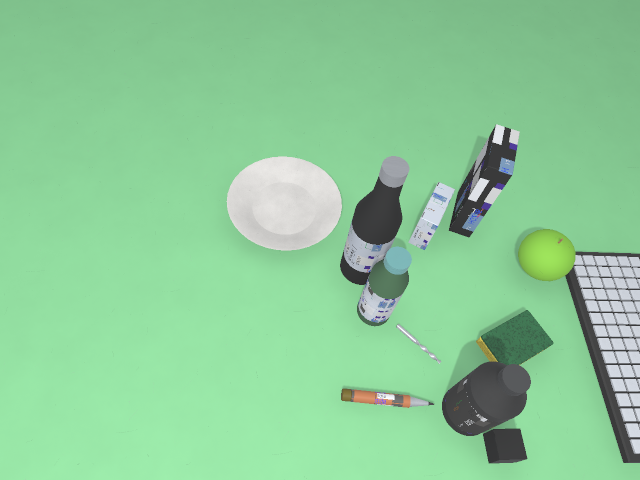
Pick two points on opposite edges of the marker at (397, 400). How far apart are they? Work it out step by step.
True size ≈ 11.9 cm
Endpoints: (341, 394), (433, 404)
Size in pixels = √((433 − 341)² + (404 − 394)²) = 93 px
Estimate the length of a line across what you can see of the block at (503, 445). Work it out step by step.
True size ≈ 4.3 cm
Endpoints: (486, 449), (523, 442)
Size in pixels = √((523 − 486)² + (449 − 442)²) = 38 px
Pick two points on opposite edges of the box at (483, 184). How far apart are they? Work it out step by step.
True size ≈ 17.4 cm
Endpoints: (457, 232), (514, 130)
Size in pixels = √((514 − 457)² + (232 − 130)²) = 117 px
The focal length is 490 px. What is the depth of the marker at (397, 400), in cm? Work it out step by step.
Depth = focal length × true size / size in pixels = 490 × 11.9 / 93 = 62.7 cm
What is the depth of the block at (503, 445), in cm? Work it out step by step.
Depth = focal length × true size / size in pixels = 490 × 4.3 / 38 = 55.4 cm
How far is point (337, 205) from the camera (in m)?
0.756
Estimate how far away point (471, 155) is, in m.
0.865
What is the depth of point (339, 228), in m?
0.759
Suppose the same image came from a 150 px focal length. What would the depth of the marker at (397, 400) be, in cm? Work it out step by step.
Depth = focal length × true size / size in pixels = 150 × 11.9 / 93 = 19.2 cm
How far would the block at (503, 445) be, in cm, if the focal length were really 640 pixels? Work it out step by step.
Depth = focal length × true size / size in pixels = 640 × 4.3 / 38 = 72.4 cm
